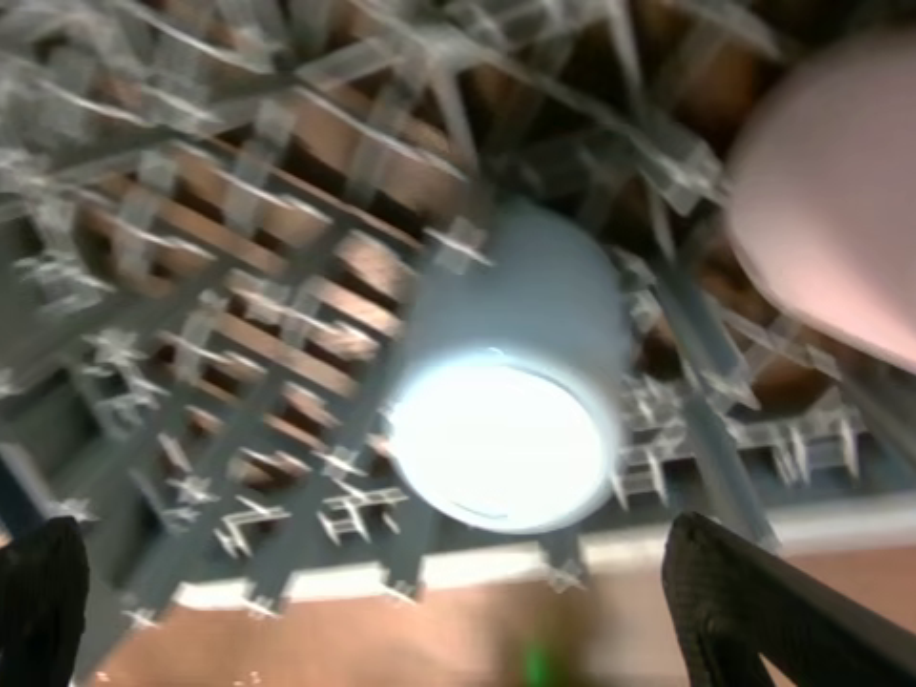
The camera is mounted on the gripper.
1. Move the jaws to point at the pink cup at <873, 212>: how far each way?
Slide 9.3 centimeters right and 4.5 centimeters up.
2. Along the direction of approach, how far does the pink cup at <873, 212> lie ahead of the tips?
Approximately 4.5 centimeters.
3. Along the gripper's forward direction, how far do the fingertips have left to the light blue cup at <510, 409>?
Around 5.4 centimeters forward.
4. How much lateral travel brings the tool tip in line with the light blue cup at <510, 409>?
That's 3.0 centimeters right.
